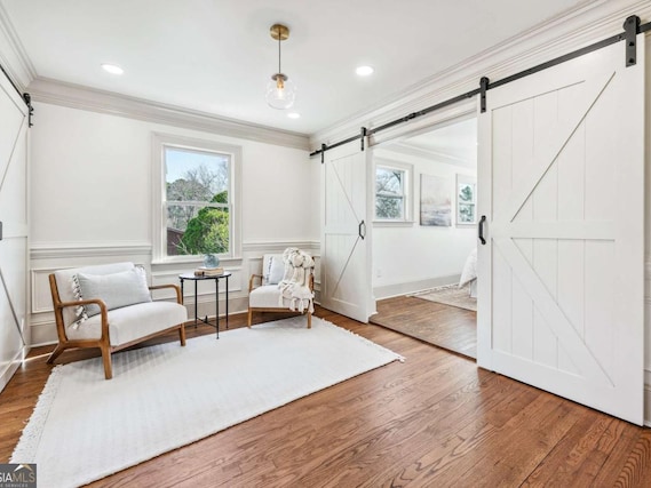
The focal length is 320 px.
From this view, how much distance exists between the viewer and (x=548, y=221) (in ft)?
7.24

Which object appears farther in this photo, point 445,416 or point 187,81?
point 187,81

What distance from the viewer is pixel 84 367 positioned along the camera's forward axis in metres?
2.66

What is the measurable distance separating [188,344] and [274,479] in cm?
204

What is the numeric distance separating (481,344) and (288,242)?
9.78 feet

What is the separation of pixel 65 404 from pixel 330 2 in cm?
313

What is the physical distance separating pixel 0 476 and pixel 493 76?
13.0 feet

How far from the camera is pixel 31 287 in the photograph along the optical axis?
10.2 feet

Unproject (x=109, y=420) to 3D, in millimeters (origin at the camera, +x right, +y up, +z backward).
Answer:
(-1308, -1067, -1927)

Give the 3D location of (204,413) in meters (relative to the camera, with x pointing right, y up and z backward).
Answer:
(-0.77, -1.07, -2.01)

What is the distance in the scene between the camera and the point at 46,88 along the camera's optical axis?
3137mm

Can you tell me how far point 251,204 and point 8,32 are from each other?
2.66 meters

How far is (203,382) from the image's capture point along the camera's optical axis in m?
2.41

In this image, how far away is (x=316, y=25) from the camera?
2243 mm

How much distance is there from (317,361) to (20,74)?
361cm

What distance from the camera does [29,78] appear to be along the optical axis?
2969mm

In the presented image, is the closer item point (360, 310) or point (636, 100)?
point (636, 100)

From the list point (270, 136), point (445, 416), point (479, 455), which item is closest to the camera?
point (479, 455)

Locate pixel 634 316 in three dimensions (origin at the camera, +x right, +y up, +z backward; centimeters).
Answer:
(183, -43, -184)

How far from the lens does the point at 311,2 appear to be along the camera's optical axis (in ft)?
6.63

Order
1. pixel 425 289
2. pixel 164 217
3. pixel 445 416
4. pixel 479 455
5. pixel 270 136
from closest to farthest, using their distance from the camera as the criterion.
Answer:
1. pixel 479 455
2. pixel 445 416
3. pixel 164 217
4. pixel 270 136
5. pixel 425 289

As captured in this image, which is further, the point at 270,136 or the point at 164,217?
the point at 270,136

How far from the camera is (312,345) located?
3152 mm
